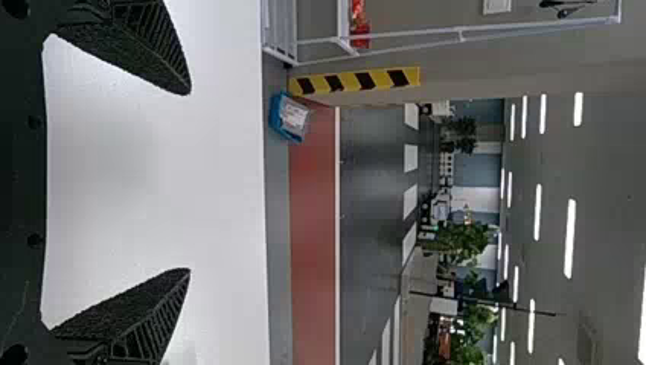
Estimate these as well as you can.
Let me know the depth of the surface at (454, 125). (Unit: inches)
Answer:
537.0in
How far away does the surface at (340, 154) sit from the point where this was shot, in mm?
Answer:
3112mm
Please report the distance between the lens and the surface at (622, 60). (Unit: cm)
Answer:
142.3cm
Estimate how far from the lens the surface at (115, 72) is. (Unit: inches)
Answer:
8.8in
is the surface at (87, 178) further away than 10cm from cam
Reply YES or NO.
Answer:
YES
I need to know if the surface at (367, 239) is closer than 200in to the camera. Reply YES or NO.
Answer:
YES
